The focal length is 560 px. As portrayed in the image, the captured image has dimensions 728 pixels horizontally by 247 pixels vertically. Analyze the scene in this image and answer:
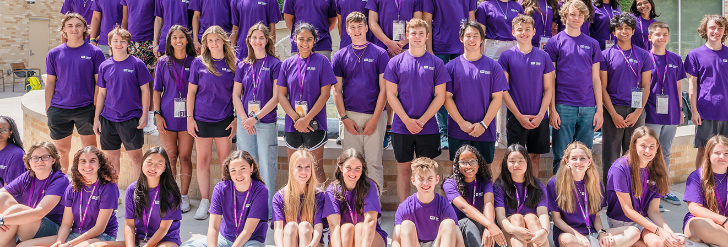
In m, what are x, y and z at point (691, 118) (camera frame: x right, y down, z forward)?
(3.31, -0.05, 5.45)

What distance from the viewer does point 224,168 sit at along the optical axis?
4262 millimetres

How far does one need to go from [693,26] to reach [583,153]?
688 inches

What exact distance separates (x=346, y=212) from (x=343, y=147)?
1.32m

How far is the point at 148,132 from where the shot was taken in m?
6.20

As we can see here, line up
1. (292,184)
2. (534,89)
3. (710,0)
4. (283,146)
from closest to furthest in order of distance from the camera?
(292,184)
(534,89)
(283,146)
(710,0)

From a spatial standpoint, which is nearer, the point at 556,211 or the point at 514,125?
the point at 556,211

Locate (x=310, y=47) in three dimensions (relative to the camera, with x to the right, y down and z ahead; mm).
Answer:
(-464, -670, 4964)

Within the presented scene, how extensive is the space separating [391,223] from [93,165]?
2.50m

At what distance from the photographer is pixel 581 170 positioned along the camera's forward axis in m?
4.20

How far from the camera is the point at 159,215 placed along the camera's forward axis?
423 cm

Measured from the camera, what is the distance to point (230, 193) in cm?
420

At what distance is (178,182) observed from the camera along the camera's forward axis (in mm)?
5871

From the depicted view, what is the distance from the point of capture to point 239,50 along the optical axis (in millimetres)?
6069

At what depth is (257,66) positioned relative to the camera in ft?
16.9

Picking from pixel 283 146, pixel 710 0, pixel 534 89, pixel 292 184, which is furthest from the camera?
pixel 710 0

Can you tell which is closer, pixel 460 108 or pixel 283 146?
pixel 460 108

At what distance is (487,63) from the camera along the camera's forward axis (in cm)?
475

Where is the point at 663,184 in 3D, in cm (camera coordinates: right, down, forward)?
(237, 48, 431)

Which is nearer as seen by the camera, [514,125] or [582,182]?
[582,182]

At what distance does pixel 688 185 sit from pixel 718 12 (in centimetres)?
1720

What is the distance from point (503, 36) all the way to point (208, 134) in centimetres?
304

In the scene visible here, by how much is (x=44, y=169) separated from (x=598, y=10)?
5.50 metres
